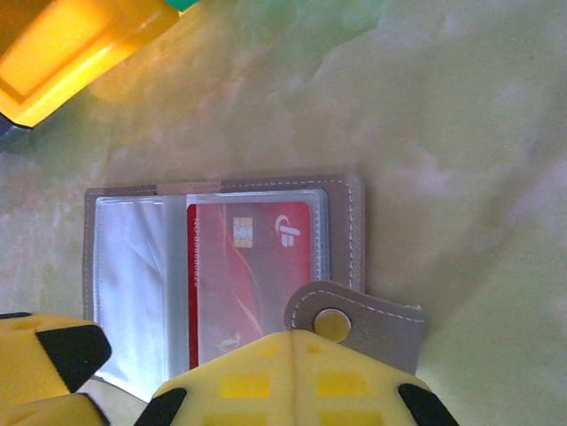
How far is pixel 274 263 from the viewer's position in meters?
0.119

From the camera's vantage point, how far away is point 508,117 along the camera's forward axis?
9.1cm

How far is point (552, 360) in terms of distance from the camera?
86mm

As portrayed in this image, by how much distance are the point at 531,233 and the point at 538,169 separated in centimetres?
1.7

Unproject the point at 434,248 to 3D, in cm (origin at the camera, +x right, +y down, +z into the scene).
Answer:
(4.4, 1.0, 10.1)

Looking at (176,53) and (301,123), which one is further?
(176,53)

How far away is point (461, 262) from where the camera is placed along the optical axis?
0.097 metres

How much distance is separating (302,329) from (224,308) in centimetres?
4.8

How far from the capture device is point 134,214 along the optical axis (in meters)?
0.163

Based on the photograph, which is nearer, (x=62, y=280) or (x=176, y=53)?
(x=176, y=53)

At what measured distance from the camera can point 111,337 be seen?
17.2cm

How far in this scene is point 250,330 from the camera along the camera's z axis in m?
0.125

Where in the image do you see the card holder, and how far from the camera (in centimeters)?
[347,231], 11.2 centimeters

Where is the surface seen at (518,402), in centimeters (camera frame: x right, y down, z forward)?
(6.1, 5.0, 9.0)

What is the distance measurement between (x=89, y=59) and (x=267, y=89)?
0.252ft

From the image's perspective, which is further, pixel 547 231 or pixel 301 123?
pixel 301 123

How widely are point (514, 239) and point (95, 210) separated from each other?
0.615 feet

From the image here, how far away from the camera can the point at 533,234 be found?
0.088m
